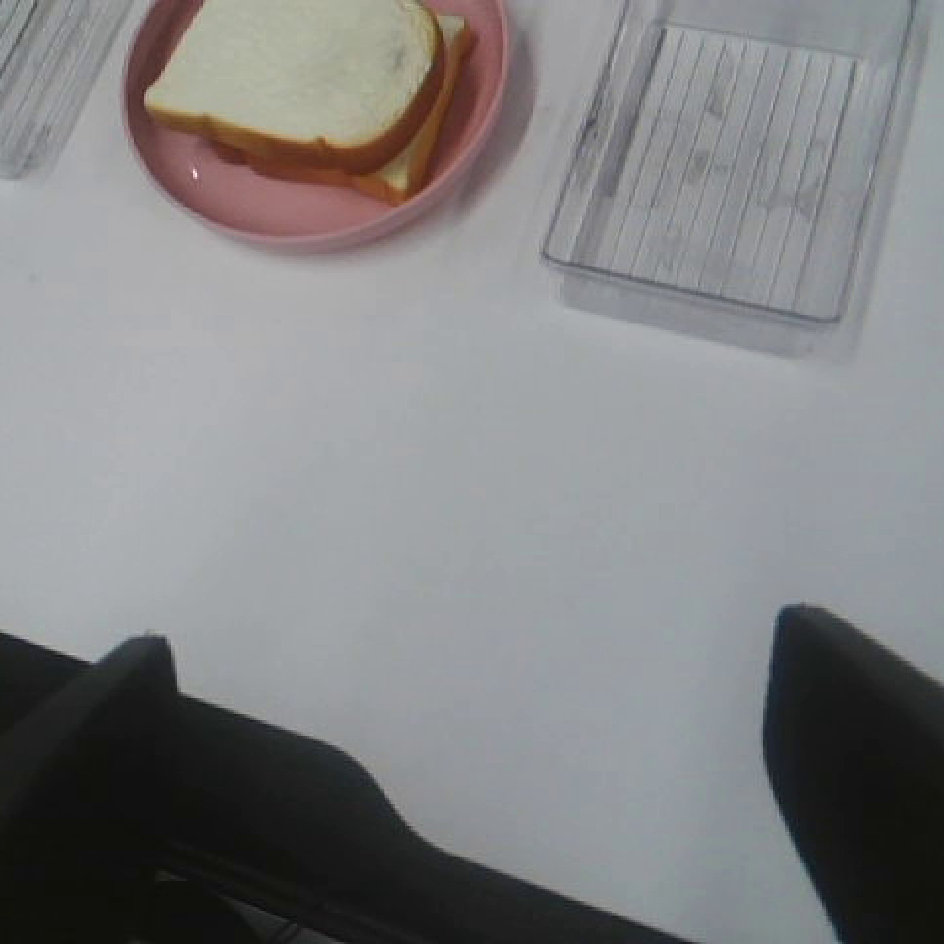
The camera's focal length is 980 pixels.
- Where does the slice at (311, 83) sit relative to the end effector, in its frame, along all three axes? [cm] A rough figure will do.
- Left: 6 centimeters; up: 6 centimeters; forward: 40 centimeters
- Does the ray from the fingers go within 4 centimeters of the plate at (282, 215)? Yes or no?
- No
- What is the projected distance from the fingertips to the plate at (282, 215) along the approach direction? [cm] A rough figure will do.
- 41 centimeters
